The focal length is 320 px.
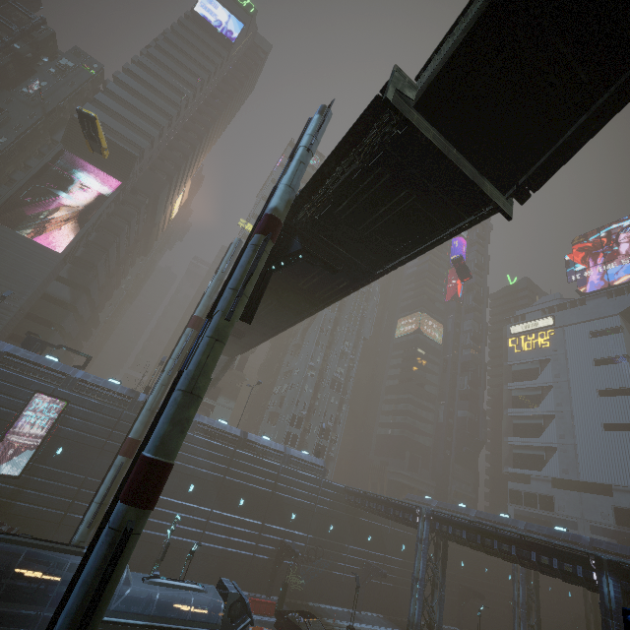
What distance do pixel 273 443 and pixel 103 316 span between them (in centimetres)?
6511

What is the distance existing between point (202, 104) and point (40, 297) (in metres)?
47.5

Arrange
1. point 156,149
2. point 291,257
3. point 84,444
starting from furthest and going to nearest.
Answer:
point 156,149, point 84,444, point 291,257

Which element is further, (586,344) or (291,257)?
(586,344)

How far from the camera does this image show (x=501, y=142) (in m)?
9.32

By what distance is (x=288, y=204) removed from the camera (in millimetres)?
12930

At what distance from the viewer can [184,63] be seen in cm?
5650

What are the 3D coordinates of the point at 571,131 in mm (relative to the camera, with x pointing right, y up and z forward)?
(7428, 5318, 9125)

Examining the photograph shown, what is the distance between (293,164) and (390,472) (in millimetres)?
66970

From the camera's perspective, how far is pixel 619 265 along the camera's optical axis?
63469mm

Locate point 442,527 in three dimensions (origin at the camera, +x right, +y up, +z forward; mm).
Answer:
(11293, -18793, 27906)

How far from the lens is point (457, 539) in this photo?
87.6ft

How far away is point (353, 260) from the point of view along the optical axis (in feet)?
48.3

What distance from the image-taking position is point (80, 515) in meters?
27.3

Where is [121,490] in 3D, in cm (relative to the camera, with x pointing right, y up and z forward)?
(-512, -465, 834)

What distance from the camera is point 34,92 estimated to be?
46.6 meters

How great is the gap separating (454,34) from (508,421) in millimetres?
79492

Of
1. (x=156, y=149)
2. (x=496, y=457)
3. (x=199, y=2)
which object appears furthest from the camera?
(x=496, y=457)

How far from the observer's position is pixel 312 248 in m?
14.0

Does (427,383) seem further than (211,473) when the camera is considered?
Yes

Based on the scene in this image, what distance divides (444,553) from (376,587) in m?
15.7

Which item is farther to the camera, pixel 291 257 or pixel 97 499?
pixel 97 499

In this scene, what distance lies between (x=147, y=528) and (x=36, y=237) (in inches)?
2188
